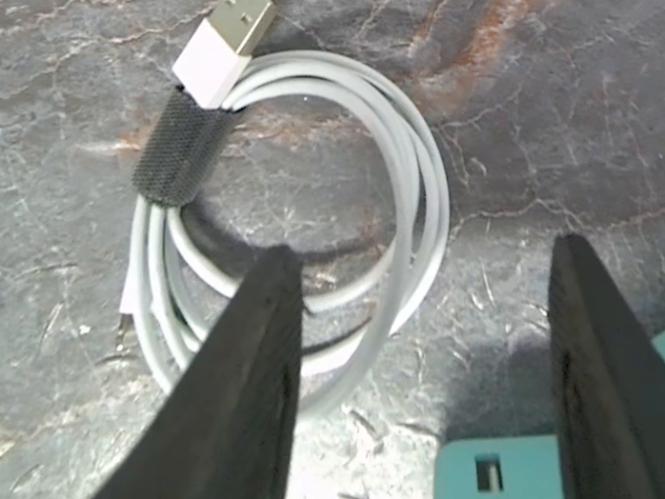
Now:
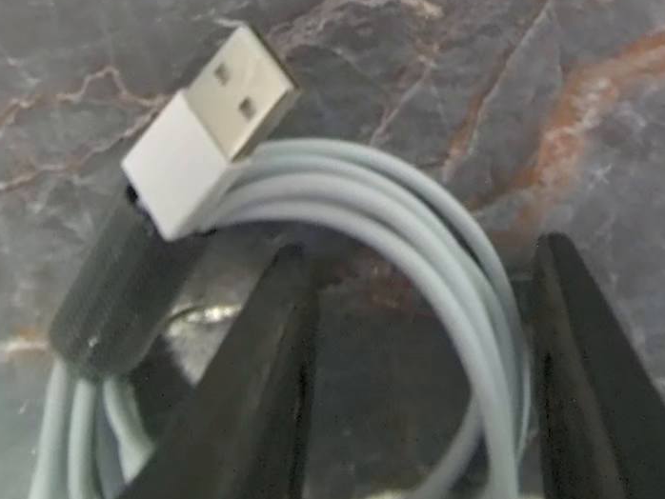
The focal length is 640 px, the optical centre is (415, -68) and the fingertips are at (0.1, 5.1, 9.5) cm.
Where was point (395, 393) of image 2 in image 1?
[367, 194]
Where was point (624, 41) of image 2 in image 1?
out of view
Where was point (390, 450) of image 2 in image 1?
[360, 233]
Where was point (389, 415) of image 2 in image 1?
[362, 209]
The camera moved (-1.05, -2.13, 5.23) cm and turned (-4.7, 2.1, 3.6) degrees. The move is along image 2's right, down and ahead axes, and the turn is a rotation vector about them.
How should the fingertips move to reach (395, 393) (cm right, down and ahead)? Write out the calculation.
In image 1: (367, 194)
Lens distortion: small
With the camera's turn undone = (367, 194) rotated by (4.7, -2.1, -3.6) degrees = (360, 138)
Disparity in y = 138 - 393 = -255 px
Pixels from centre = 138 - (-68) = 206 px
Depth = (focal length * move down - pixels from centre * move ahead) / disparity = (640 * (-2.13) - 206 * 5.23) / (-255) = (-1363.2 - 1077.38) / (-255) = -2440.58 / (-255) = 9.6 cm
Right of the camera: about -0.3 cm
Down from the camera: about 6.4 cm
From the fingertips = (right, down, depth) - fingertips = (-0.3, 6.4, 9.6) - (0.1, 5.1, 9.5) = (-0.4, 1.3, 0.1) cm
Would closing now pinch that exact spot? maybe
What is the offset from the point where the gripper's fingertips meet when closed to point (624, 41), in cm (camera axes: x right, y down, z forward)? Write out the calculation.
In image 1: out of view, so can't triangulate
Depth: about 10.2 cm
Right of the camera = (x - centre x) * depth / focal length = (624 - 415) * 10.2 / 640 = 3.3 cm
Down from the camera = (y - centre y) * depth / focal length = (41 - (-68)) * 10.2 / 640 = 1.7 cm
From the fingertips = (right, down, depth) - fingertips = (3.3, 1.7, 10.2) - (0.1, 5.1, 9.5) = (3.2, -3.4, 0.7) cm
Would closing now pinch that exact spot? no
